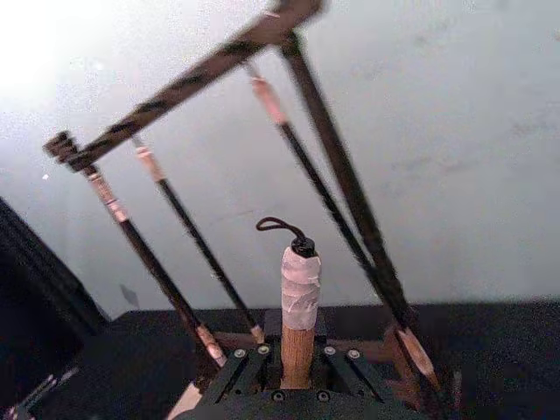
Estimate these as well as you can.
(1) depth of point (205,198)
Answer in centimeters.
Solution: 51.8 centimeters
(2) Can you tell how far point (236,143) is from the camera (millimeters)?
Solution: 433 millimeters
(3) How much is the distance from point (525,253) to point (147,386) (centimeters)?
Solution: 56.4 centimeters
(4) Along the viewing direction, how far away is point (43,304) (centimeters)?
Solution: 91.0 centimeters
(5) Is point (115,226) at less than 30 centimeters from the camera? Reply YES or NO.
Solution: NO
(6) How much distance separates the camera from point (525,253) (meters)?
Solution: 0.339 meters
